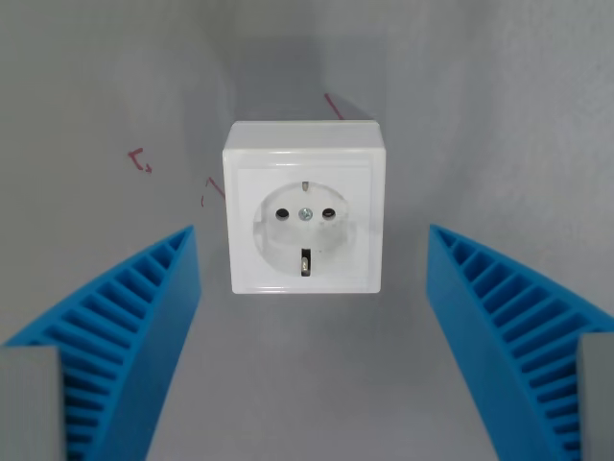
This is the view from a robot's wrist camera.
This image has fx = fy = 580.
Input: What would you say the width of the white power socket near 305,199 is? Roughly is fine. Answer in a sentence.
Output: The width of the white power socket near 305,199 is 6 cm.
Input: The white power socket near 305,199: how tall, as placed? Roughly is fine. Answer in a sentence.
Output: As it sits, the white power socket near 305,199 is 5 cm tall.
